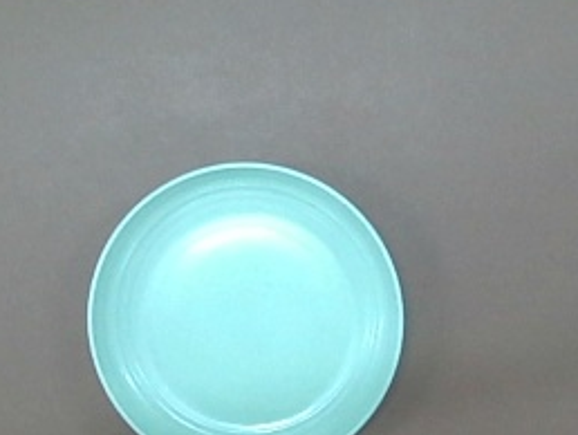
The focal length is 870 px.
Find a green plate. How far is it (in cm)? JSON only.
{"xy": [243, 312], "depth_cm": 55.8}
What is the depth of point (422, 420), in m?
0.577
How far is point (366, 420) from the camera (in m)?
0.576
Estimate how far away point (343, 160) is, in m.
0.555
